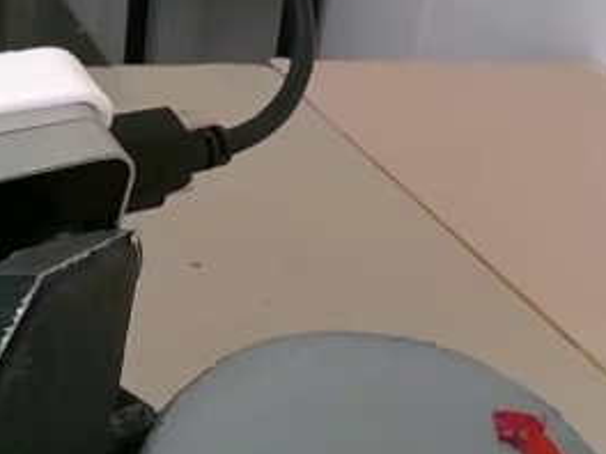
Of the point at [398, 310] and the point at [386, 209], the shallower in depth is the point at [398, 310].
Going straight from the point at [42, 280] to the point at [118, 338] covers 17 mm.
The camera sees the point at [19, 358] at a depth of 71 mm.
A string stretched from the point at [398, 310] to the point at [76, 278] would measure 390 mm.
The estimated depth of the point at [76, 278] from the camera is 84 mm.
